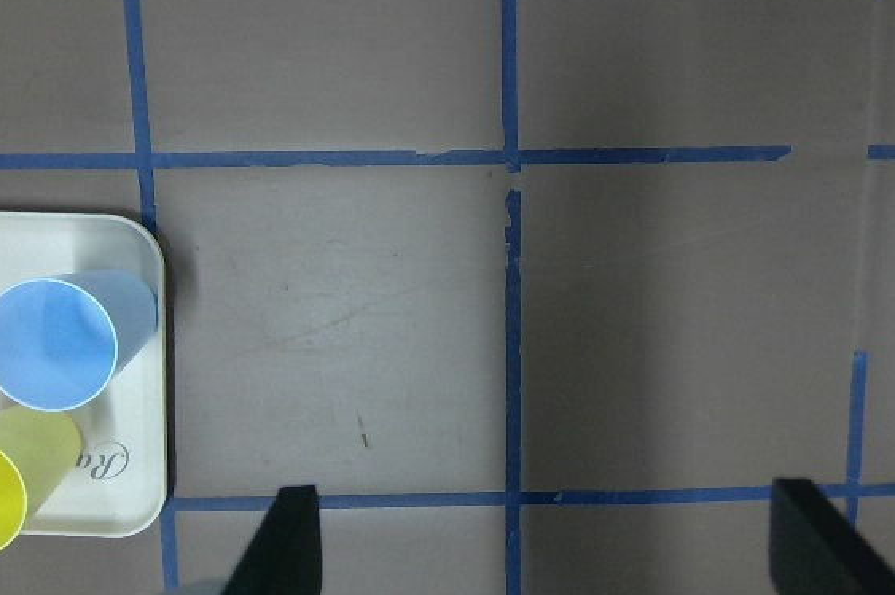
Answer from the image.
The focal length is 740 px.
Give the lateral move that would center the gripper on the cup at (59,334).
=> 11 inches left
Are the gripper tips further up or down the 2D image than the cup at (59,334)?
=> down
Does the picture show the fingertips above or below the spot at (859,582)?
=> above
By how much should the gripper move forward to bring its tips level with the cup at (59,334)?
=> 12 inches
